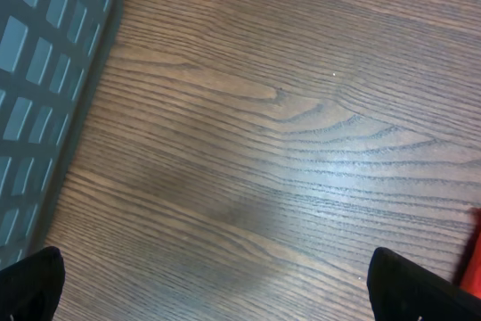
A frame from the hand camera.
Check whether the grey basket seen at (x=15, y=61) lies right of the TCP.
No
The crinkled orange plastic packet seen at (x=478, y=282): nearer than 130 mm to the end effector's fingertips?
No
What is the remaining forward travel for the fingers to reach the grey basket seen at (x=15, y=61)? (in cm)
8.4 cm
